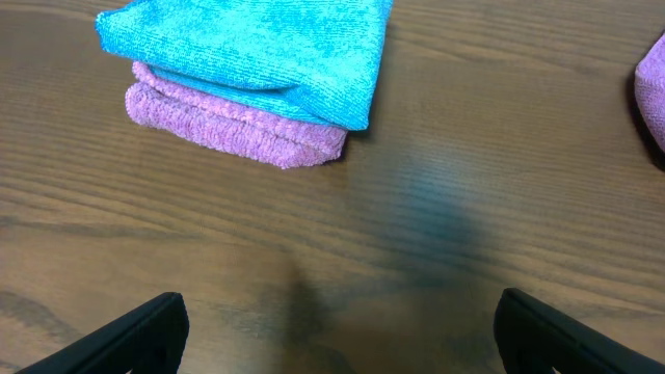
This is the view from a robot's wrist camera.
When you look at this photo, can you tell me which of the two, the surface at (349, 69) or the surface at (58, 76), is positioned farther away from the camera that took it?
The surface at (58, 76)
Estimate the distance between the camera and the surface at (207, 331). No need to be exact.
About 17 centimeters
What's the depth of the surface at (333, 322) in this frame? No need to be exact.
About 17 centimeters
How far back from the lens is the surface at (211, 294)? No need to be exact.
About 18 centimeters
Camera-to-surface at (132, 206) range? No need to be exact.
About 21 centimeters
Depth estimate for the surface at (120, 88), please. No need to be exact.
About 26 centimeters
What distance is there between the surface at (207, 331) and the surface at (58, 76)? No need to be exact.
About 25 centimeters
